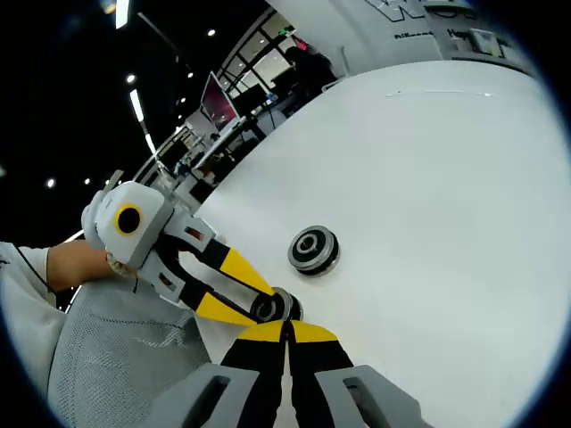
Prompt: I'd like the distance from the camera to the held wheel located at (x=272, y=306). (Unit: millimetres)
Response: The camera is 134 millimetres from the held wheel located at (x=272, y=306).

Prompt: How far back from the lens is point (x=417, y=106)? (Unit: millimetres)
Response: The depth is 212 millimetres.

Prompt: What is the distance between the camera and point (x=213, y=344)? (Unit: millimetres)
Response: I'd say 166 millimetres.

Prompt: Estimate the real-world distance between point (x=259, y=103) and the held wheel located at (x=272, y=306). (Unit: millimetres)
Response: roughly 2461 millimetres

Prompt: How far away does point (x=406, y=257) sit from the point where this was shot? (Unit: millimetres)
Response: Estimated at 114 millimetres.

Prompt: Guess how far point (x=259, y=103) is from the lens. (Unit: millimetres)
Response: 1985 millimetres, roughly.

